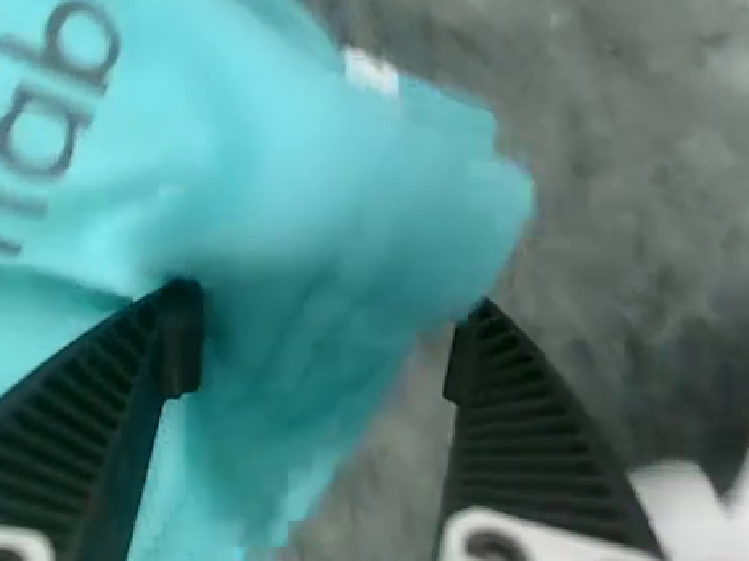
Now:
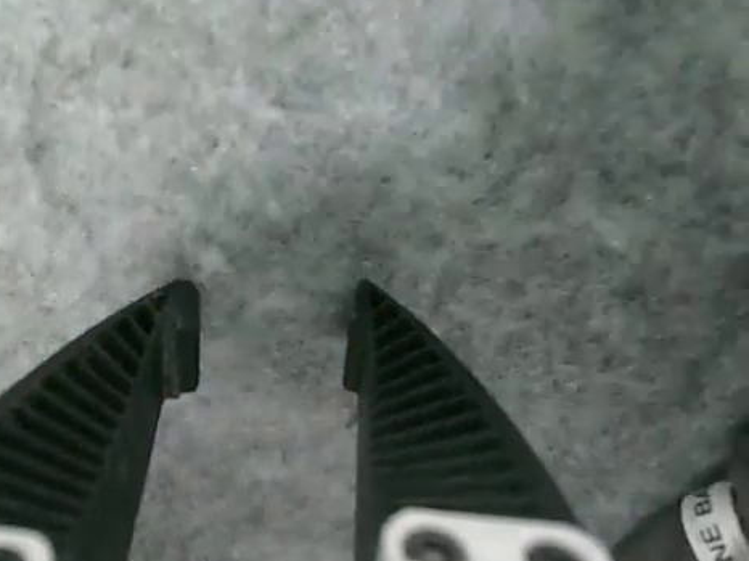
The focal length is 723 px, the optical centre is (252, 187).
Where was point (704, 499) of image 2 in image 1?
out of view
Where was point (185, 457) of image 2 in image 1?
out of view
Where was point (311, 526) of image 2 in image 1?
out of view
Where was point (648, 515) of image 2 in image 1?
out of view
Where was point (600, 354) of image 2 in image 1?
out of view
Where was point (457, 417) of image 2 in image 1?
on the gripper
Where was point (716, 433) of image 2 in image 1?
out of view
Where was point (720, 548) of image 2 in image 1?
out of view
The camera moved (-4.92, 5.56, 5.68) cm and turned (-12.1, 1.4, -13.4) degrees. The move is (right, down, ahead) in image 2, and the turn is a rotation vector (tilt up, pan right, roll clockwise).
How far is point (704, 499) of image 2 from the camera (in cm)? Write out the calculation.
Same point in image 1: out of view, so can't triangulate
Depth: about 13.4 cm
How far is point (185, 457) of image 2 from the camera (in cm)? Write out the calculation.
Same point in image 1: out of view, so can't triangulate
Depth: about 13.1 cm
